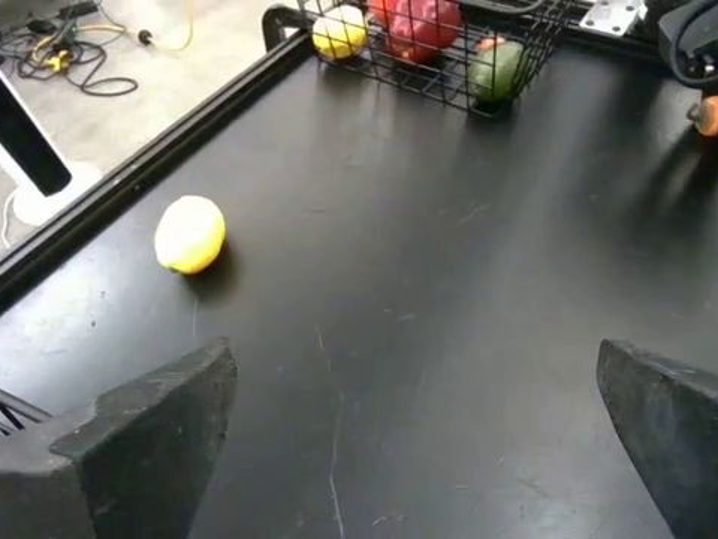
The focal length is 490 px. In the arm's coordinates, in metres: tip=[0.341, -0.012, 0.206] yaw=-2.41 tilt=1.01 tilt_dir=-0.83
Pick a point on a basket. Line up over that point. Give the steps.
Basket: pixel (473, 74)
Where the gripper would land: (402, 533)
Gap right in the image: about 0.082 m
Gap up in the image: about 0.401 m
Image right, in the arm's axes = (cos(yaw), sin(yaw)) = (cos(-2.41), sin(-2.41)) = (-0.744, -0.668)
Image up, in the arm's axes = (-sin(yaw), cos(yaw)) = (0.668, -0.744)
Move = gap right * image right + gap up * image up = 0.082 * (-0.744, -0.668) + 0.401 * (0.668, -0.744) = (0.207, -0.353) m
Target = tip + move = (0.341, -0.012) + (0.207, -0.353) = (0.548, -0.365) m
Length of the move = sqrt(0.207^2 + (-0.353)^2) = 0.409 m
Lined up before the move (within 0.02 m)? 0.409 >= 0.02, so no
